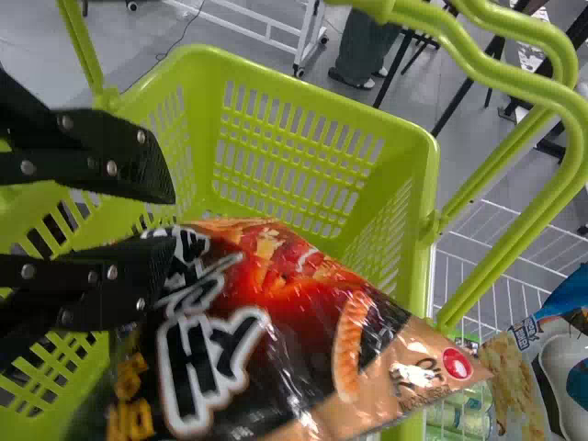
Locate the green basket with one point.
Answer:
[312, 107]

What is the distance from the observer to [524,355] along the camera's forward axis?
15.24 inches

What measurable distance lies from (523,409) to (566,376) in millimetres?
58

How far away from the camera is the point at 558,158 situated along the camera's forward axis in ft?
6.658

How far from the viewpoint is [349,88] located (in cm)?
192.7

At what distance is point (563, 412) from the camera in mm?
330

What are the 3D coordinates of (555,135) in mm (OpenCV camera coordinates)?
(1527, -494, 2128)

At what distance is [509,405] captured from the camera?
38.4cm

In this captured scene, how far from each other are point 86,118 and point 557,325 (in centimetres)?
44.5

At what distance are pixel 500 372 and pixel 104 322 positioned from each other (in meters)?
0.433

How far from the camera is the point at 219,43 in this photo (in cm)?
192.4

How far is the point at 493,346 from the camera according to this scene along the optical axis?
429 mm

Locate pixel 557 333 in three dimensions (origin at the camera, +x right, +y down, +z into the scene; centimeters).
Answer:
(26.4, 11.7, 36.5)

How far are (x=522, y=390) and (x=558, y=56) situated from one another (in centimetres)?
35.2

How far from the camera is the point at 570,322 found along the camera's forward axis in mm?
364
